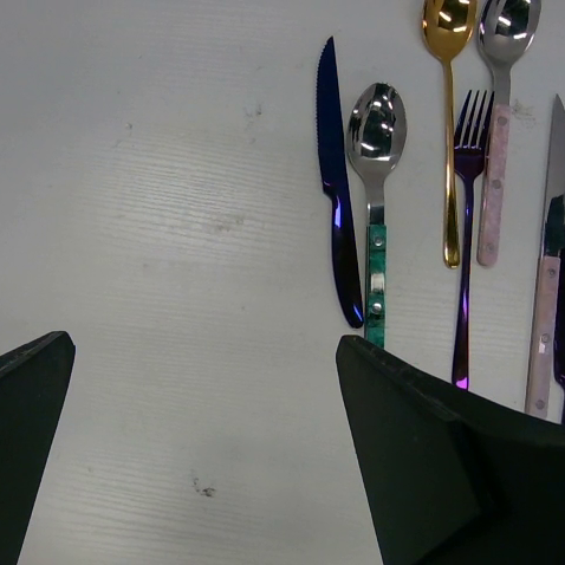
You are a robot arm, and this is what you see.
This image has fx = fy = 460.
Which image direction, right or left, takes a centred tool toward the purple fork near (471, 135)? right
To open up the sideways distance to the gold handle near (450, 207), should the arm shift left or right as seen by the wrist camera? left
